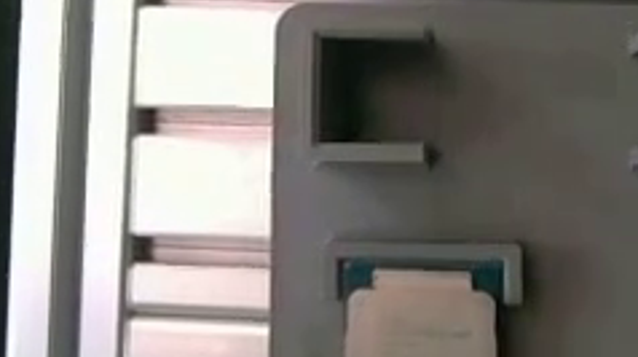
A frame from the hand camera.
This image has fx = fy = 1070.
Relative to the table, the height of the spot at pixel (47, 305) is 0.0 cm.
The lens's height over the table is 32.6 cm.
